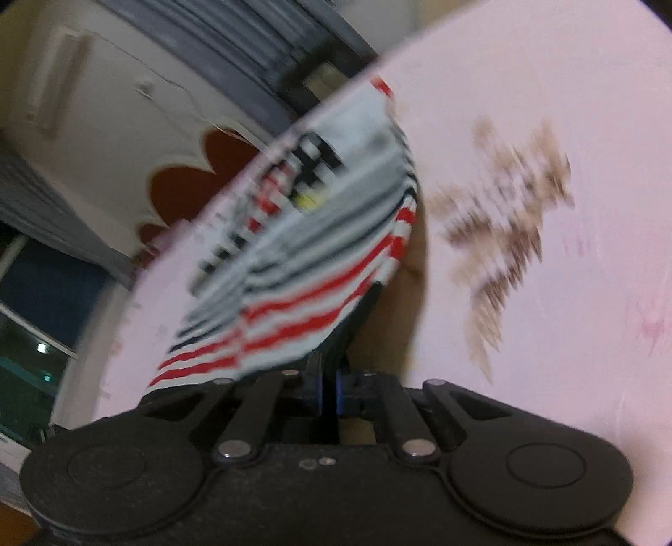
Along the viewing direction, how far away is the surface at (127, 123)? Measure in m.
Around 1.620 m.
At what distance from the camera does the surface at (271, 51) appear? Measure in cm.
Around 131.5 cm.
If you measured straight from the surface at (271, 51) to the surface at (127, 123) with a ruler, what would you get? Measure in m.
Around 1.142 m.
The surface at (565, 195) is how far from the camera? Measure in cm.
Around 13.7 cm.
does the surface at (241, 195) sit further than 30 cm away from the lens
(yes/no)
Yes.
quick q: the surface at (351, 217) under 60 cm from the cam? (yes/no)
Yes.
